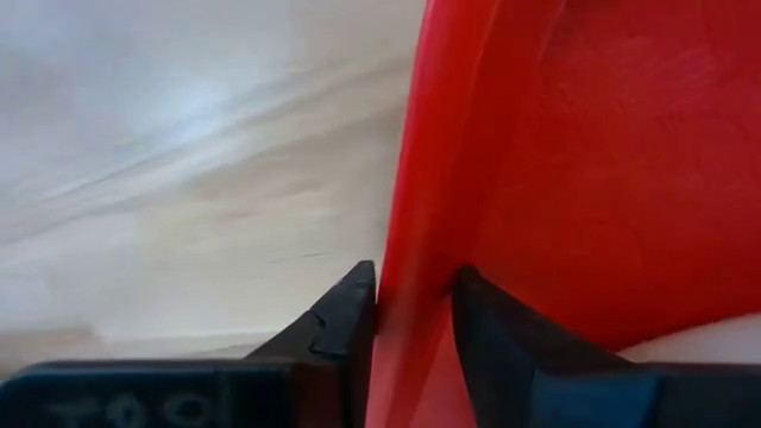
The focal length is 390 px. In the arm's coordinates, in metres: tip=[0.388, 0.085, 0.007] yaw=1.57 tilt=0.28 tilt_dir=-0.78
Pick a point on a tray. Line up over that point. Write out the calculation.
Tray: at (410, 309)
Where the gripper would land: (418, 284)
Offset right in the image ~ -0.001 m
Offset up in the image ~ -0.002 m
Image right, in the arm's axes = (cos(yaw), sin(yaw)) = (cos(1.57), sin(1.57)) = (0.001, 1.000)
Image up, in the arm's axes = (-sin(yaw), cos(yaw)) = (-1.000, 0.001)
Move = offset right * image right + offset up * image up = -0.001 * (0.001, 1.000) + (-0.002) * (-1.000, 0.001) = (0.002, -0.001) m
Goal = tip + move = (0.388, 0.085) + (0.002, -0.001) = (0.390, 0.084) m
Length of the move = sqrt(0.002**2 + (-0.001)**2) = 0.002 m
Already lined up (within 0.02 m)? 0.002 < 0.02, so yes
